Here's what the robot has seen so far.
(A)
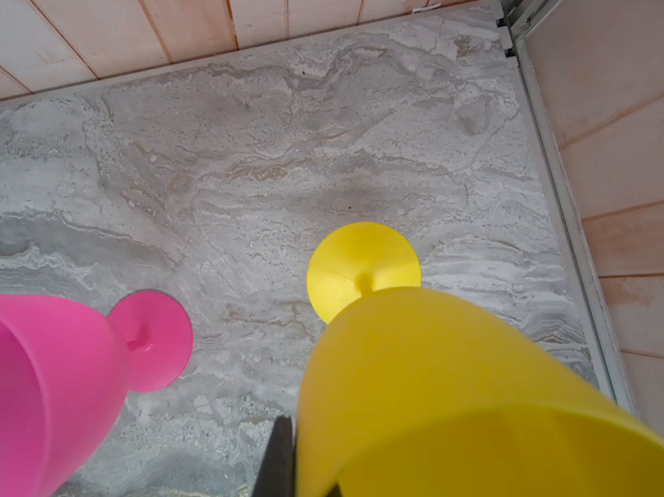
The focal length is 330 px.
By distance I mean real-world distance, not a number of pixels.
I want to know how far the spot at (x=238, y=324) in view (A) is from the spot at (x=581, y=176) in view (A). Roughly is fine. 35 cm
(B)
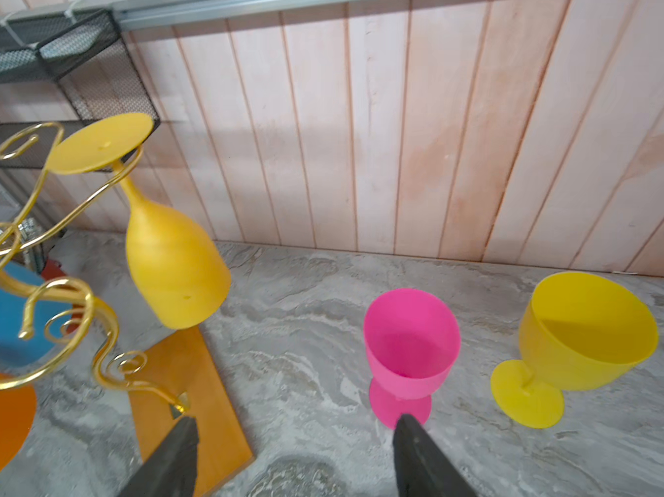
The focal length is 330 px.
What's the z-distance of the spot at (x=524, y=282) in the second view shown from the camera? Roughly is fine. 52 cm
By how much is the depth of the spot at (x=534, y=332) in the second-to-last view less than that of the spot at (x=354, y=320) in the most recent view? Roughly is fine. 21 cm
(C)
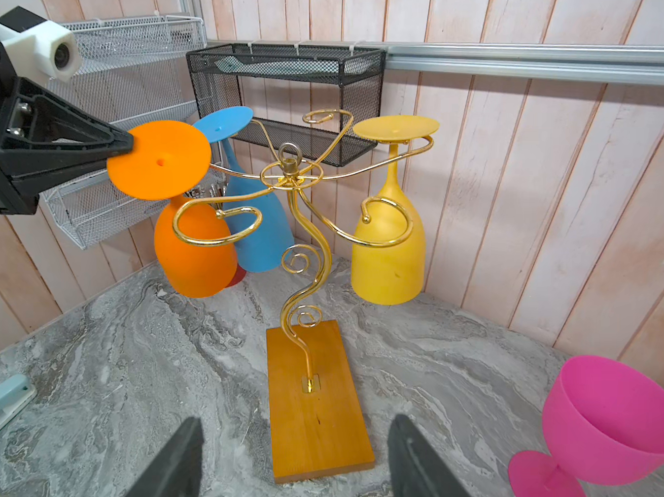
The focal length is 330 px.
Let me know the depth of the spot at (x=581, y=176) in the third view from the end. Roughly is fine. 35 cm
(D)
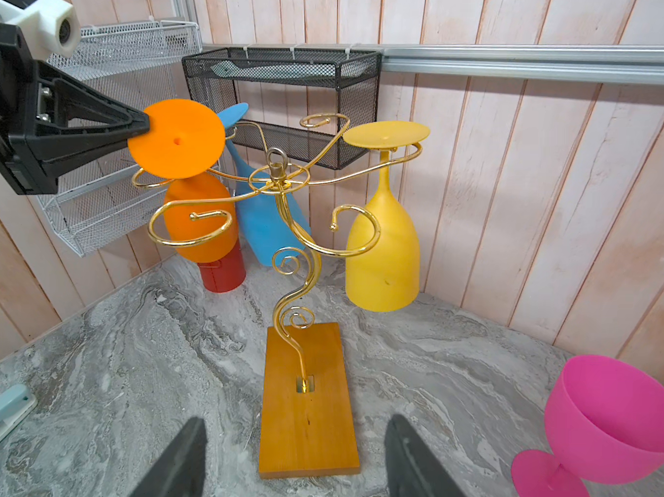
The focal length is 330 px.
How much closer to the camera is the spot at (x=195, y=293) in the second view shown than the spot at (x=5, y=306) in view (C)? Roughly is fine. 27 cm
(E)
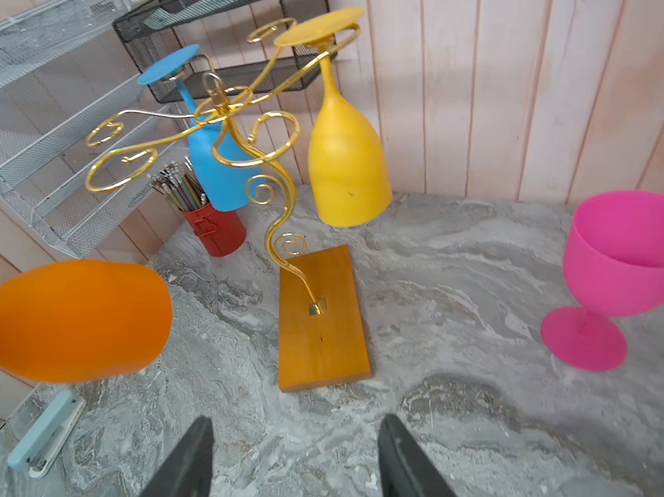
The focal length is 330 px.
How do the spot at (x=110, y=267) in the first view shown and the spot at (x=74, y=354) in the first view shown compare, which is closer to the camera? the spot at (x=74, y=354) in the first view shown
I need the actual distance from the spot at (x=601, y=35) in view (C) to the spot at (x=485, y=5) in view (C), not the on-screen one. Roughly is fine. 13 cm
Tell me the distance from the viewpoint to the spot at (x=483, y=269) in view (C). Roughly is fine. 59 cm
